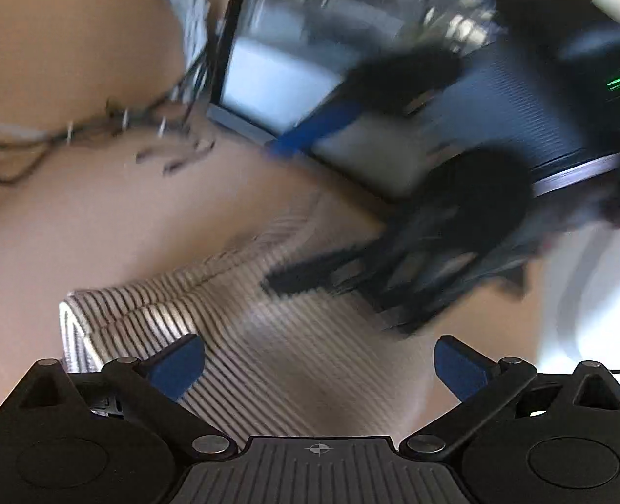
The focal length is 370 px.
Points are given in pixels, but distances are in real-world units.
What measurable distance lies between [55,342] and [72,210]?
5.54 inches

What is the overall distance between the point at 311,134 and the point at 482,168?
11.5cm

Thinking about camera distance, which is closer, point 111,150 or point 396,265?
point 396,265

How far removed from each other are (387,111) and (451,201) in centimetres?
7.2

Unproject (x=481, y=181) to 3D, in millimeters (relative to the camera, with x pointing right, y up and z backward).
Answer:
(63, 26, -122)

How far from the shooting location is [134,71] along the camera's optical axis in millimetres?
359

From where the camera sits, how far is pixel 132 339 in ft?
0.588

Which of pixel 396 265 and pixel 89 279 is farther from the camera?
pixel 89 279

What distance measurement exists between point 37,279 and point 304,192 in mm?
299

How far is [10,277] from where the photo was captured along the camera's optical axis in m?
0.205

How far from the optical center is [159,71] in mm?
391

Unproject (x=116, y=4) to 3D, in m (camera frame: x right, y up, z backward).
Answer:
(-0.210, 0.264, -0.281)

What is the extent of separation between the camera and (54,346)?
186 mm

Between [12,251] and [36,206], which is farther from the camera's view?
[36,206]

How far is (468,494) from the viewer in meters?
0.045

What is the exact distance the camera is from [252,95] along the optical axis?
0.417 meters

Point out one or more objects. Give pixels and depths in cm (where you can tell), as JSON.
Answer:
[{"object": "monitor", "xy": [317, 25]}, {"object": "striped shirt", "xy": [238, 318]}, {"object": "tabletop", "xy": [73, 220], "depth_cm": 27.0}]

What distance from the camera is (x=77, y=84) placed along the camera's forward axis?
304 mm
